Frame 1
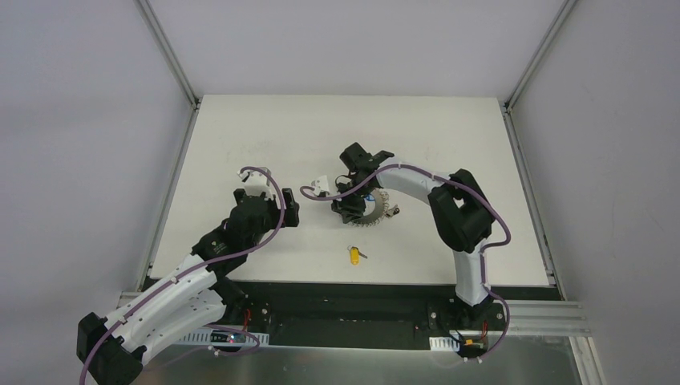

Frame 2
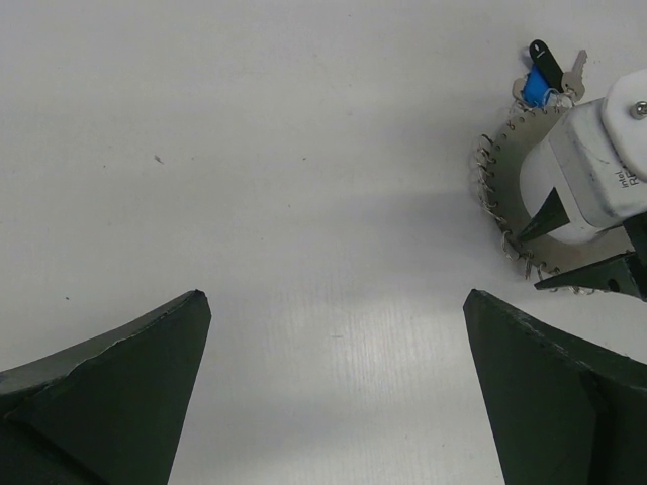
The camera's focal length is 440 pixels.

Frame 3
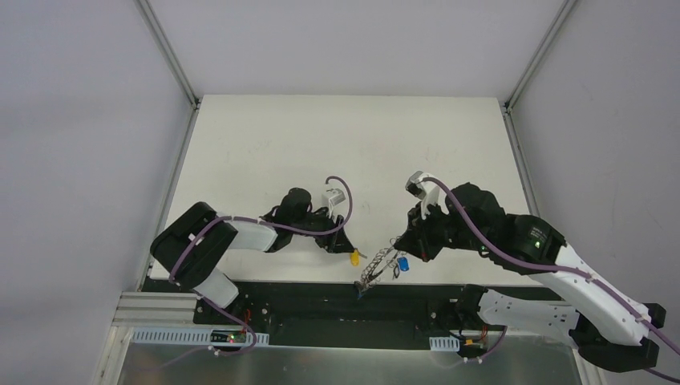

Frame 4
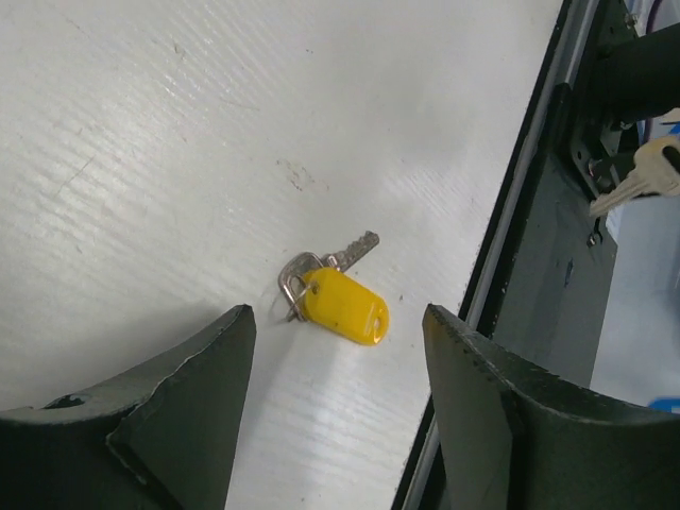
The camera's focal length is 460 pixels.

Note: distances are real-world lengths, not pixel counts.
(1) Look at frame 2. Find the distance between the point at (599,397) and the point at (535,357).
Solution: roughly 24mm
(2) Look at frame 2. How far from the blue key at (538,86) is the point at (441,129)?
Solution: roughly 96mm
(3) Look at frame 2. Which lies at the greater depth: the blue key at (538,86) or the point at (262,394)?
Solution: the blue key at (538,86)
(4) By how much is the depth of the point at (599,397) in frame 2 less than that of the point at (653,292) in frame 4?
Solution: 373mm
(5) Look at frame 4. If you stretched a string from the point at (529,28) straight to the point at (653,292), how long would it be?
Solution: roughly 295mm
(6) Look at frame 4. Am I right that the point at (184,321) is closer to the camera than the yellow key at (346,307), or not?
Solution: yes
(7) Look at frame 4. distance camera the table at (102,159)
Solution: roughly 137mm
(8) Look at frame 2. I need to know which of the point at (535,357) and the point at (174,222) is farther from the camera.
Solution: the point at (174,222)
